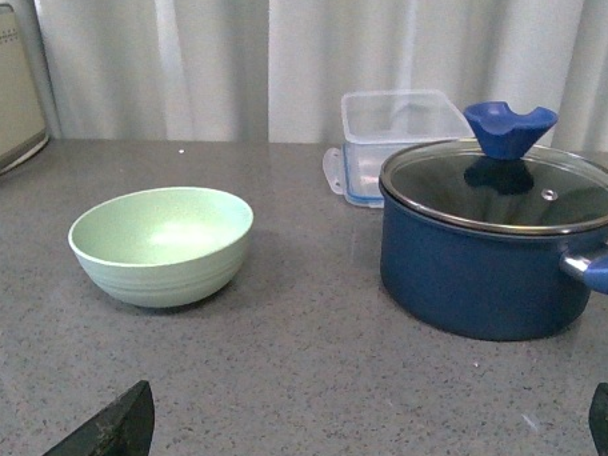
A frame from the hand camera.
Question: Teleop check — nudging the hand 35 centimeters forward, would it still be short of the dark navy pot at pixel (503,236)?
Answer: Nope.

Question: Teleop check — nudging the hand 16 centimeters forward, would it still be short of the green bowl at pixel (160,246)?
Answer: Yep.

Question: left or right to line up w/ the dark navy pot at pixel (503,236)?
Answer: Right.

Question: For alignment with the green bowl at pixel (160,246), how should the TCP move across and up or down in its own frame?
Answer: Left: 5.6 inches / down: 5.1 inches.

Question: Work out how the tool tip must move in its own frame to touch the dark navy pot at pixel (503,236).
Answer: Right: 3.8 inches / down: 2.4 inches / forward: 7.8 inches.

